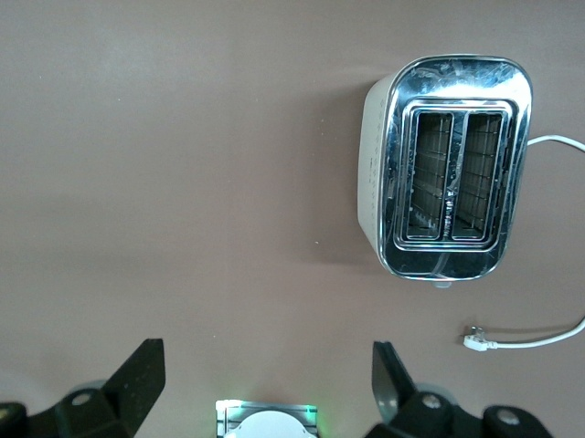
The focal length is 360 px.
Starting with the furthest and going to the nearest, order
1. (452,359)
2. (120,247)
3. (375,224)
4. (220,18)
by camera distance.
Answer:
(452,359), (120,247), (220,18), (375,224)

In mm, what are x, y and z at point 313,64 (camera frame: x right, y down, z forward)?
(28, -230, 518)

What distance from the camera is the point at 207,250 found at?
1.950 feet

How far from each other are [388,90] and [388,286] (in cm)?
35.2

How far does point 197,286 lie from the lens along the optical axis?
2.007 feet

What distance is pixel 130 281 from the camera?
0.61 meters

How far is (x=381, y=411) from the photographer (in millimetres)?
130

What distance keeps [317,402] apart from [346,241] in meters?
0.33

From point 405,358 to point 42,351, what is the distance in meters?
0.67

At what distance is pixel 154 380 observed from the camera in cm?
14.1

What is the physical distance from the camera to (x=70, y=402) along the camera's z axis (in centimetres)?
10.2

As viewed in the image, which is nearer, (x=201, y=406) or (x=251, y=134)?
(x=251, y=134)

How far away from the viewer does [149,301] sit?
0.62 m

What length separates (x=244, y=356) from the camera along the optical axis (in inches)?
25.46

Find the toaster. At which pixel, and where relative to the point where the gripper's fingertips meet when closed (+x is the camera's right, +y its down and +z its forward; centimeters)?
(449,169), offset (17.7, -11.5, 21.5)

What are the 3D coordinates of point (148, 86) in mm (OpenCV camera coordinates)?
(-220, -202, 529)

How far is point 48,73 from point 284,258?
1.505ft

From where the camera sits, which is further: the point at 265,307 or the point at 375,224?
the point at 265,307
